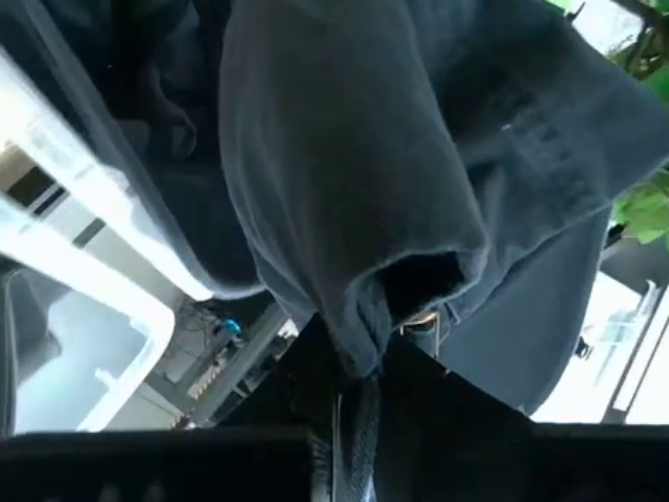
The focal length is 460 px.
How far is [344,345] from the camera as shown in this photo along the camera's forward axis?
0.086m

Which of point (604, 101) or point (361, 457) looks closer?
point (361, 457)

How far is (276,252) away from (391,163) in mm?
37

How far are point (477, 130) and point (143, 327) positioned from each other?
21.3cm

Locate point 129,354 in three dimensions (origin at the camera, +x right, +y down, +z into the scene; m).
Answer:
(-0.119, 0.060, 0.258)

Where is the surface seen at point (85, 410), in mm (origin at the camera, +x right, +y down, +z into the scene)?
(-138, 89, 245)

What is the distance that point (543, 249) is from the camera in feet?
0.478

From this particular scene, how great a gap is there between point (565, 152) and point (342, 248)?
0.261ft

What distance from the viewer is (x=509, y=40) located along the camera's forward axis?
12.8cm

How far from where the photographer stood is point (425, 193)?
0.094 meters

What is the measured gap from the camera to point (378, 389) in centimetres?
7.9

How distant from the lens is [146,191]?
6.85 inches

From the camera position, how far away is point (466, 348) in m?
0.148

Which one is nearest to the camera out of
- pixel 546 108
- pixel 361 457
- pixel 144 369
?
pixel 361 457

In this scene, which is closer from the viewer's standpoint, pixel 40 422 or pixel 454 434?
pixel 454 434

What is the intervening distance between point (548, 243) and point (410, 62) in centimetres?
7.6

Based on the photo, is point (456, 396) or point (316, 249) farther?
point (316, 249)

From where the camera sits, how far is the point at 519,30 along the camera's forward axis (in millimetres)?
127

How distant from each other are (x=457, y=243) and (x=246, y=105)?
5.9cm

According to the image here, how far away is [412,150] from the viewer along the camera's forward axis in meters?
0.096

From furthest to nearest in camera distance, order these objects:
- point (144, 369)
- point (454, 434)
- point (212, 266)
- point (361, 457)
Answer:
point (144, 369) → point (212, 266) → point (361, 457) → point (454, 434)

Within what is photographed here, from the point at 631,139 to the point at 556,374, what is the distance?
7.7 centimetres

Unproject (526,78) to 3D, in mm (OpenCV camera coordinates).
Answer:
(52, -47, 127)
